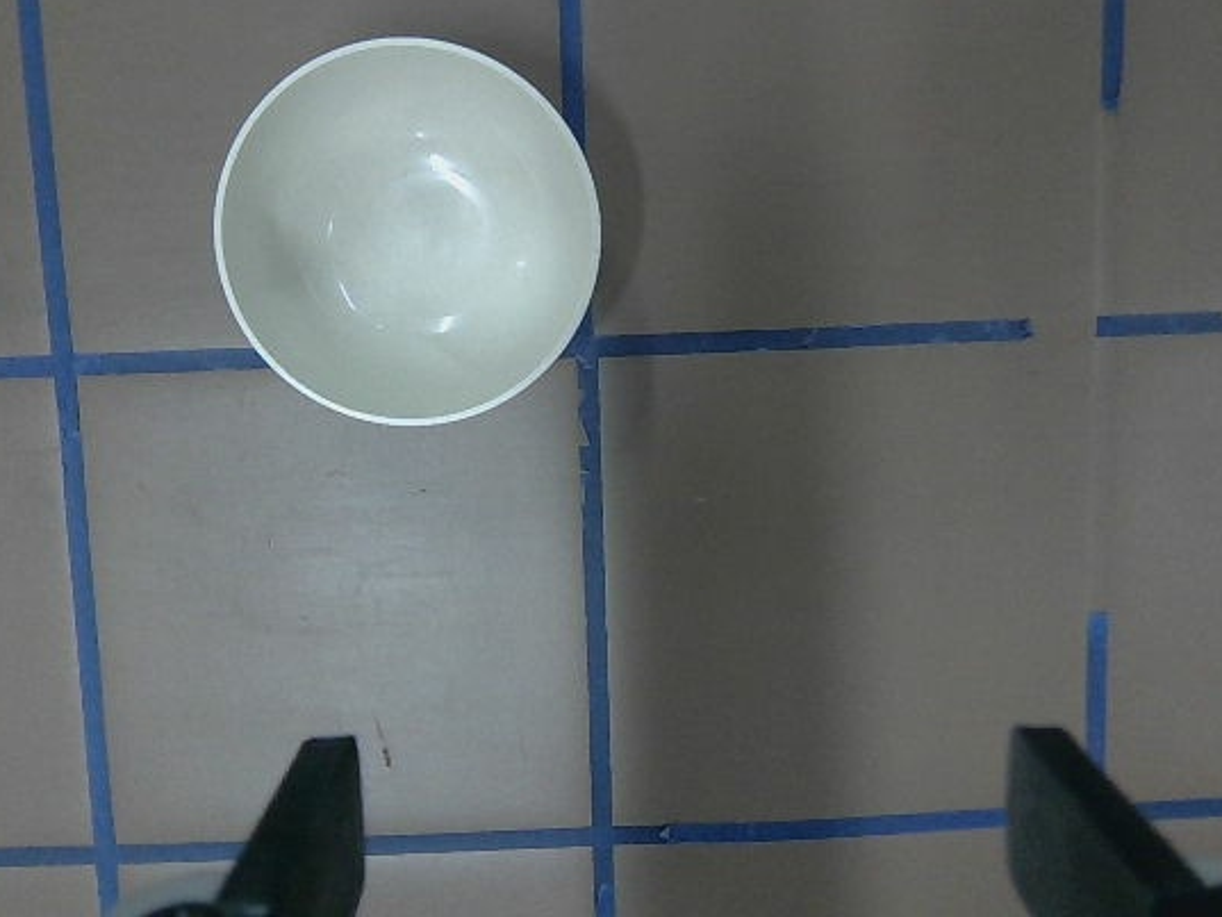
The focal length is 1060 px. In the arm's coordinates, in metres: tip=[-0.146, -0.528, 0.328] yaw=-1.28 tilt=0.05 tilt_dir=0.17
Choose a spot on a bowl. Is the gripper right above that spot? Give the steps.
Bowl: at (410, 210)
Going straight down, the gripper lands at: (623, 453)
Gap right in the picture ≈ -0.094 m
Gap up in the picture ≈ 0.114 m
Picture right, in the arm's axes = (cos(yaw), sin(yaw)) = (cos(-1.28), sin(-1.28)) = (0.287, -0.958)
Picture up, in the arm's axes = (-sin(yaw), cos(yaw)) = (0.958, 0.287)
Move = gap right × picture right + gap up × picture up = -0.094 × (0.287, -0.958) + 0.114 × (0.958, 0.287) = (0.082, 0.123) m
Goal = tip + move = (-0.146, -0.528) + (0.082, 0.123) = (-0.064, -0.405) m
Length of the move = √(0.082² + 0.123²) = 0.148 m
Lined up (within 0.02 m)? 0.148 ≥ 0.02, so no
